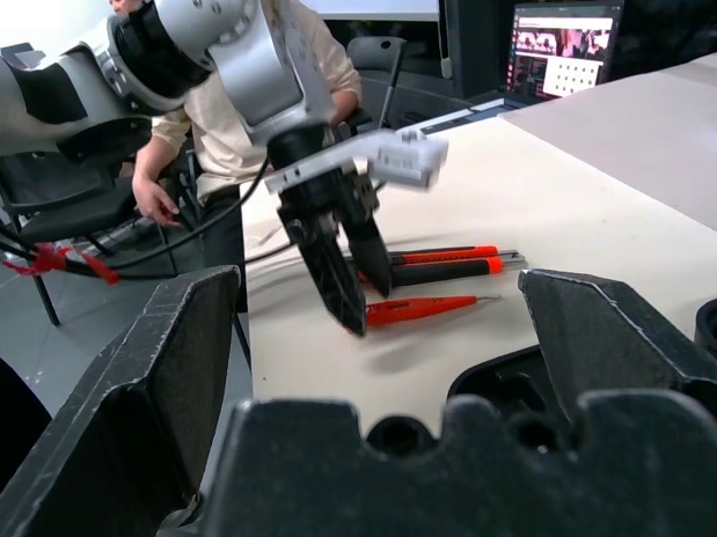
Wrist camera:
Question: What's the depth of the spot at pixel (x=301, y=326) in this frame?
Answer: Approx. 36.2cm

Question: Between the spot at pixel (x=225, y=154) and the spot at pixel (x=210, y=24), what's the distance?
Answer: Approx. 95.2cm

Question: How far is the spot at pixel (x=539, y=322) located from the spot at pixel (x=100, y=398)?
Answer: Approx. 8.2cm

Question: How far away from the viewer does the spot at pixel (x=302, y=211) sit?
Answer: Approx. 28.5cm

